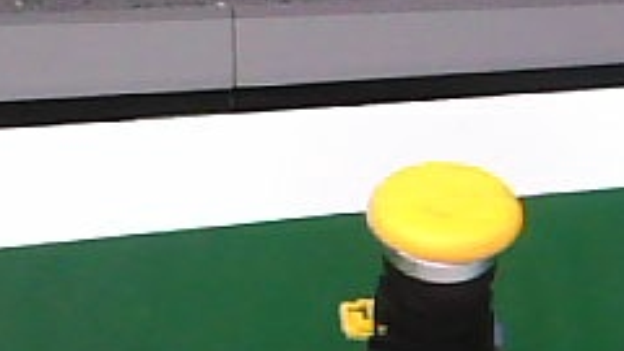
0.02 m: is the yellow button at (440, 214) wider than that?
Yes
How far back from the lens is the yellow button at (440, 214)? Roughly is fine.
Approx. 0.31 m
